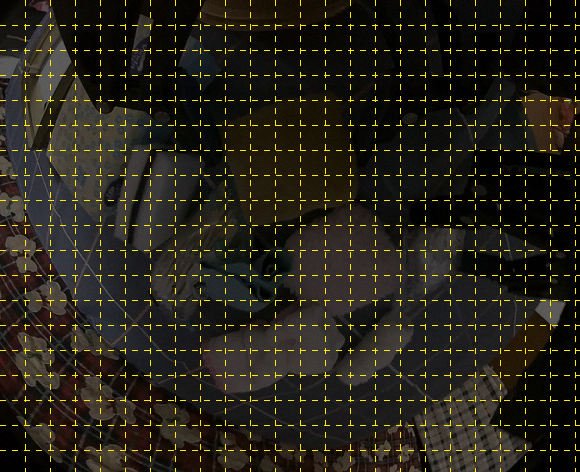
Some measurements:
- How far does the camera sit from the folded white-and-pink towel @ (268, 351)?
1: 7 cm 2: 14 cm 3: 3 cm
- 2
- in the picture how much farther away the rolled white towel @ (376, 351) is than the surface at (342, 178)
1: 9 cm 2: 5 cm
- 2
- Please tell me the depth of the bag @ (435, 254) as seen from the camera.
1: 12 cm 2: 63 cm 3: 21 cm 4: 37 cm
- 1
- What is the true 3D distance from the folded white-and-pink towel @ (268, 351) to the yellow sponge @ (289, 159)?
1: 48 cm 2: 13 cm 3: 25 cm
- 2
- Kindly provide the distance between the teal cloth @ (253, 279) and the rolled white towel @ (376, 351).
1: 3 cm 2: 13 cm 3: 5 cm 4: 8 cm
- 2
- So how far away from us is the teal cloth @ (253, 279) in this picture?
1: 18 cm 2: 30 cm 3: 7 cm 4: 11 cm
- 4
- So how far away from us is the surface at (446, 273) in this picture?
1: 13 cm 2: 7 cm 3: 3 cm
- 1
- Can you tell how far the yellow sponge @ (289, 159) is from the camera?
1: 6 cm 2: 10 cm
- 2
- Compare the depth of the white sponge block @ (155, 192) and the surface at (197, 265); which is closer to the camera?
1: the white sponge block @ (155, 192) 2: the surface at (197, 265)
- 1
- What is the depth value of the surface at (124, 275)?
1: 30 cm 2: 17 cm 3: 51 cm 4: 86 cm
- 2
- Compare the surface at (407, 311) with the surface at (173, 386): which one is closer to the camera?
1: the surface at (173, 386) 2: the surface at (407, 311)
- 2
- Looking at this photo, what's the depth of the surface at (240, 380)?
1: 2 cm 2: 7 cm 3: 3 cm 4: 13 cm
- 4
